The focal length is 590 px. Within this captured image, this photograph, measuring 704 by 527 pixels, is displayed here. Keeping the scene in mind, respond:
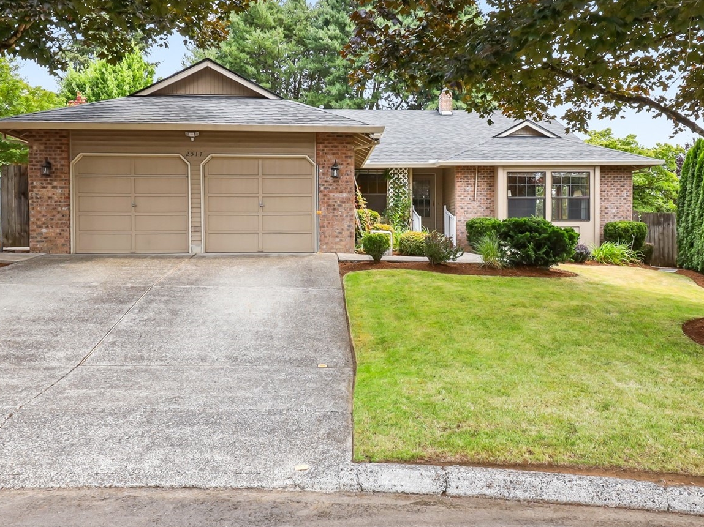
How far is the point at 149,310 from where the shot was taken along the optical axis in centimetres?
790

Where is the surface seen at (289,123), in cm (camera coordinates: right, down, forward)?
(-134, -301, 1241)

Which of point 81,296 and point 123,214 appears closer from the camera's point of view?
point 81,296

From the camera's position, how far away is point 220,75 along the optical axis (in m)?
14.7

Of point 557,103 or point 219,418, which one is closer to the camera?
point 219,418

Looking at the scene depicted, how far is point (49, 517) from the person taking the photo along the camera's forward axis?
3.15 m

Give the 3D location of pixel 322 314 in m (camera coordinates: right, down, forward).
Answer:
(-0.41, 0.69, 7.99)

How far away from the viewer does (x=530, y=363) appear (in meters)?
5.82

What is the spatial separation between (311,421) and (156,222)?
931cm

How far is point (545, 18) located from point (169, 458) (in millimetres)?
5202

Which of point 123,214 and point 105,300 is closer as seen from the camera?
point 105,300

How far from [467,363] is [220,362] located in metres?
2.50

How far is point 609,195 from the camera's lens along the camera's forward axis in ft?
57.9

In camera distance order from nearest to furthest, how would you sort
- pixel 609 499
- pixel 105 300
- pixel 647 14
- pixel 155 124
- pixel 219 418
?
pixel 609 499, pixel 219 418, pixel 647 14, pixel 105 300, pixel 155 124

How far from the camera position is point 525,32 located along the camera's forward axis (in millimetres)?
5933

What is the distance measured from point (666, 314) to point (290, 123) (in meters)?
7.92

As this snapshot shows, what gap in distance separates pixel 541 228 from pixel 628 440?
770 centimetres

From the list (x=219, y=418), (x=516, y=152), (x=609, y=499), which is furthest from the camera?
(x=516, y=152)

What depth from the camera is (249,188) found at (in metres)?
12.9

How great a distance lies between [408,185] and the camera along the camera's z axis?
18749 millimetres

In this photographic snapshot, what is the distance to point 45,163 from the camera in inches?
477

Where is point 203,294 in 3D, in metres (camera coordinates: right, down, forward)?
(-2.27, 0.47, 8.86)

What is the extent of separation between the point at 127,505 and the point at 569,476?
2651 mm
